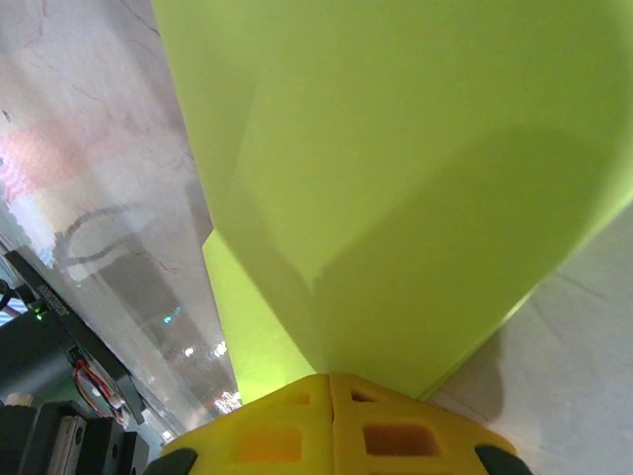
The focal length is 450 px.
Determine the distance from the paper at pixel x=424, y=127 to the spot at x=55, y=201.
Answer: Approximately 18.6 cm.
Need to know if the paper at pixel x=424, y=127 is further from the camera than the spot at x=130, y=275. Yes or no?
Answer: No.
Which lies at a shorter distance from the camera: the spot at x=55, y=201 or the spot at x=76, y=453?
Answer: The spot at x=76, y=453.
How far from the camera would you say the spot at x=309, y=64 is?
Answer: Approximately 5.6 cm.
